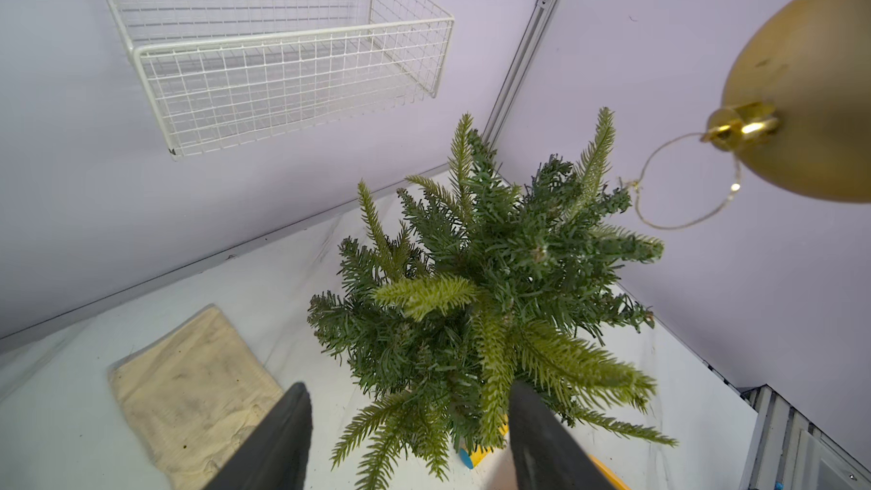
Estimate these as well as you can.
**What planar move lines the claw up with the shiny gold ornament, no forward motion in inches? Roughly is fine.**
right 4 inches; up 3 inches

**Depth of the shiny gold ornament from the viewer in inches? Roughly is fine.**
3 inches

